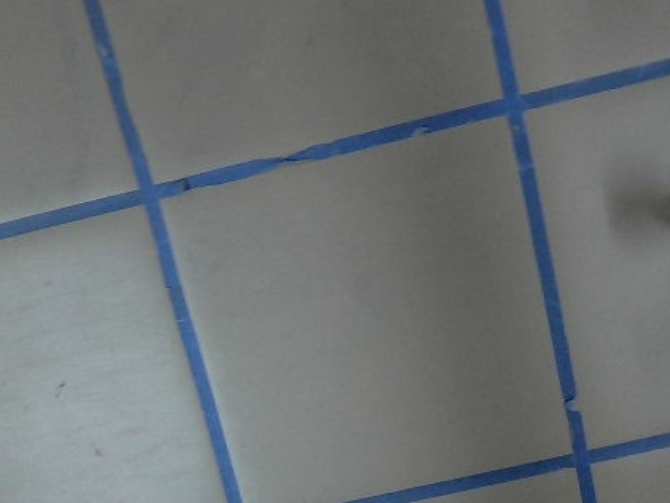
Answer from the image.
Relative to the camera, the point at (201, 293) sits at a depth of 44.9 cm.
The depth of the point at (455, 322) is 44.8 cm.
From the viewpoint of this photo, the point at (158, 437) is 46.0 cm away.
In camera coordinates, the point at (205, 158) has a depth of 44.0 cm.
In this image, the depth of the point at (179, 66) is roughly 43.4 cm.
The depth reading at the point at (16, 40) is 43.4 cm.
